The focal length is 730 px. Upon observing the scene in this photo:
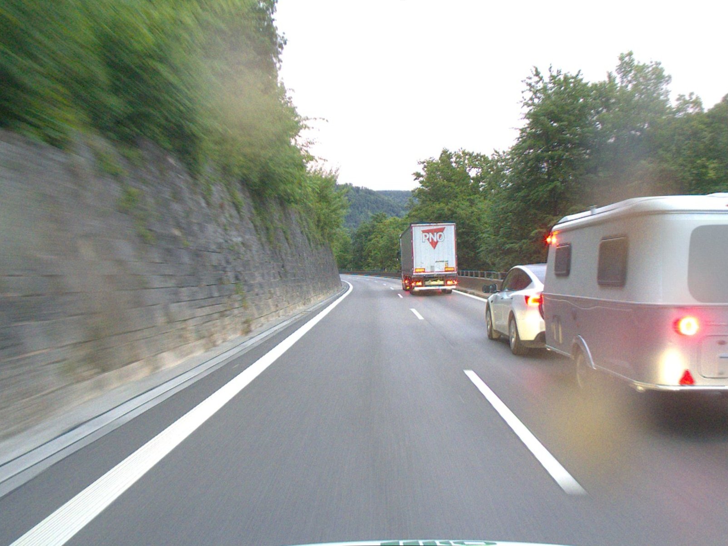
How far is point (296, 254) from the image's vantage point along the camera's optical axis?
35.2 m

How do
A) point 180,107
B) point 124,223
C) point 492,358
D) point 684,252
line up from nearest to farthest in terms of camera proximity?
point 684,252 → point 124,223 → point 492,358 → point 180,107

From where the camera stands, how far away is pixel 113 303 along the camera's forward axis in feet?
33.6

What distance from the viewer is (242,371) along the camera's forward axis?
11516 mm

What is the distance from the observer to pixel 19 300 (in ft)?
25.1

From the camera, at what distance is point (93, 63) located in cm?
1054

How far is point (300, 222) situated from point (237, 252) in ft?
70.4

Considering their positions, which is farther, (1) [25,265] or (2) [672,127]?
(2) [672,127]

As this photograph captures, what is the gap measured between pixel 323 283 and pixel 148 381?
36440mm

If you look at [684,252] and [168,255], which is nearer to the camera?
[684,252]

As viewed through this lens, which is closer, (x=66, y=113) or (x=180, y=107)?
(x=66, y=113)

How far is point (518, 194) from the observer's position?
6311 cm

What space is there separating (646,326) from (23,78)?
24.1 feet

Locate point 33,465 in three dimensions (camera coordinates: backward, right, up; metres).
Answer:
(-6.04, -2.65, -1.48)

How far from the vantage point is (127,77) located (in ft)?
45.0

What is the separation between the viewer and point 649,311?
6356mm

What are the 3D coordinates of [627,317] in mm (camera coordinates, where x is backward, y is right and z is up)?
(-7167, 2612, -422)

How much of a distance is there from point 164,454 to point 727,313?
15.6ft

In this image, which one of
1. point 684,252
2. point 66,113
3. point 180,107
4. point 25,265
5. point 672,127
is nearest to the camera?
point 684,252

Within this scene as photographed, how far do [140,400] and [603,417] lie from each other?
5377 mm

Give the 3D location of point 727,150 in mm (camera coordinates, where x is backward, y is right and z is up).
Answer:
(-54130, 27450, 8832)

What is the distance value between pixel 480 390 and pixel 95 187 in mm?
6150

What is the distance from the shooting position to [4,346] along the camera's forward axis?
23.3 ft
